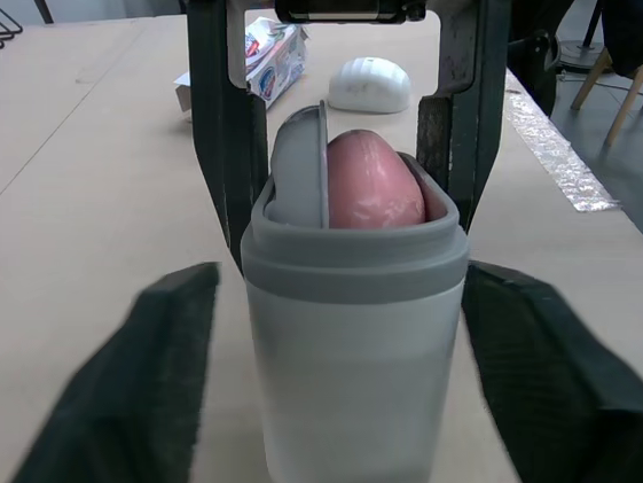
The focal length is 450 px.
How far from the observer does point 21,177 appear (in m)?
0.31

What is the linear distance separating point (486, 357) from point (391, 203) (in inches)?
1.37

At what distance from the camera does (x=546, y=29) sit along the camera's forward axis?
3.150ft

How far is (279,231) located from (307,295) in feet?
0.04

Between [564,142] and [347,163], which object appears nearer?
[347,163]

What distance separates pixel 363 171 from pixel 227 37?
4.7 cm

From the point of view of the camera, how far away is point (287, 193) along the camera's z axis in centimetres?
8.2

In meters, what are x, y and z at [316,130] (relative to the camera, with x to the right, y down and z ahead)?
(-0.001, -0.021, 0.086)

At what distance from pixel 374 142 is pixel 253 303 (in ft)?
0.13

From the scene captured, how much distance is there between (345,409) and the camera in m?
0.08

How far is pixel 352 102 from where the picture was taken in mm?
358

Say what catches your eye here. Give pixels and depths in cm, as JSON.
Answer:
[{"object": "torn soap pack", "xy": [275, 55], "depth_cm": 35.6}]

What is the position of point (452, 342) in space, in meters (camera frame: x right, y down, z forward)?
(0.026, 0.020, 0.089)

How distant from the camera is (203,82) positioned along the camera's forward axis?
102 mm

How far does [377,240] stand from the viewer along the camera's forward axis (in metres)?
0.07

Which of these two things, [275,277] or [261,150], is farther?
[261,150]

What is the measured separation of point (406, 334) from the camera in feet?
0.25

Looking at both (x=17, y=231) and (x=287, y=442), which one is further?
(x=17, y=231)
